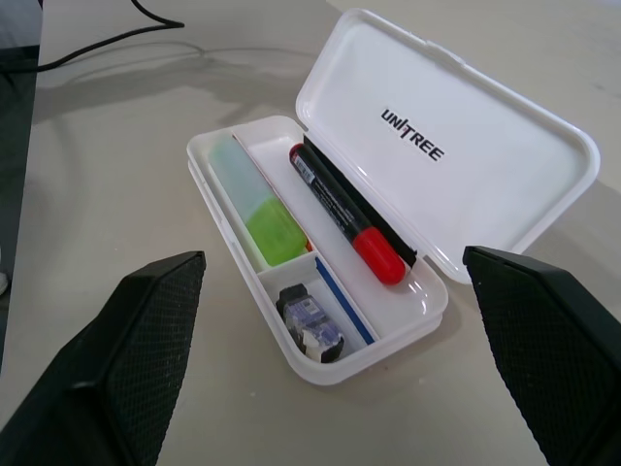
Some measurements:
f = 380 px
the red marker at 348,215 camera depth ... 24.4 cm
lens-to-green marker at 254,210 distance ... 25.5 cm
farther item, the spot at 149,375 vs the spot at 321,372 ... the spot at 321,372
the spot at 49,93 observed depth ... 38.2 cm
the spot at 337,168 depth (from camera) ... 27.4 cm
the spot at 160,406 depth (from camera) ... 7.0 cm
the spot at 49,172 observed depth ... 29.8 cm
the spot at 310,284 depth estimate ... 22.0 cm
